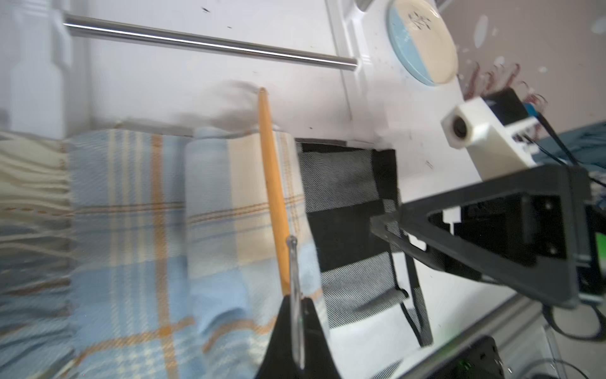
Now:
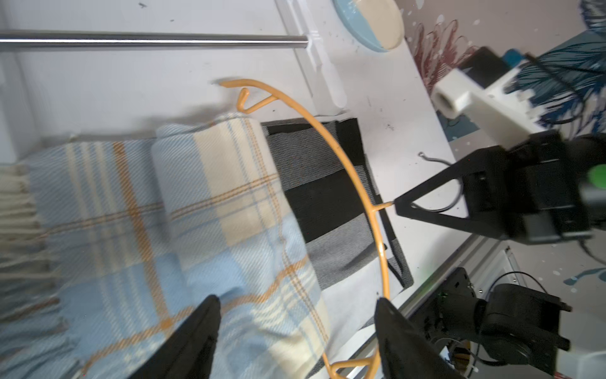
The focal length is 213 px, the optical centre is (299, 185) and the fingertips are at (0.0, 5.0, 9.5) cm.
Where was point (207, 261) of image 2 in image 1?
[215, 275]
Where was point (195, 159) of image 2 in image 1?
[225, 166]
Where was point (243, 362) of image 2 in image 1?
out of view
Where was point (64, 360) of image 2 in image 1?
[61, 346]
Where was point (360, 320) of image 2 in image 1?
[366, 372]
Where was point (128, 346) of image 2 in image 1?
[123, 346]
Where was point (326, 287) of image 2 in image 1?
[335, 326]
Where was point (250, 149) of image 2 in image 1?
[280, 166]
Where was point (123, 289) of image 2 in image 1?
[131, 284]
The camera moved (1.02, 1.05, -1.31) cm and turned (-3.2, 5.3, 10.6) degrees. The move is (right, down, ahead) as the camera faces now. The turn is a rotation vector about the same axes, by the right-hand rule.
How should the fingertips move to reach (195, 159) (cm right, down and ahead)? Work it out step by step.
Match in image 1: (225, 166)
Lens distortion: small
With the camera's turn undone = (225, 166) rotated by (3.2, -5.3, -10.6) degrees = (198, 169)
Shift in y = 169 - 159 = 10 px
Pixels from centre = 169 - 185 = -16 px
Depth = (focal length * move down - pixels from centre * move ahead) / shift = (213 * 1.05 - (-16) * (-1.31)) / 10 = (223.65 - 20.96) / 10 = 202.69 / 10 = 20.3 cm
Right of the camera ≈ -9.9 cm
Down from the camera ≈ -2.3 cm
From the fingertips = (right, down, depth) - fingertips = (-9.9, -2.3, 20.3) - (0.0, 5.0, 9.5) = (-9.9, -7.3, 10.8) cm
Would the fingertips close on that exact spot? no
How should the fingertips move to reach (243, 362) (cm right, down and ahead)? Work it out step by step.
Match in image 1: out of view, so can't triangulate
Depth by eye ≈ 18.1 cm
Right of the camera ≈ -4.8 cm
Down from the camera ≈ 14.2 cm
From the fingertips = (right, down, depth) - fingertips = (-4.8, 14.2, 18.1) - (0.0, 5.0, 9.5) = (-4.8, 9.2, 8.6) cm
Would the fingertips close on that exact spot? no
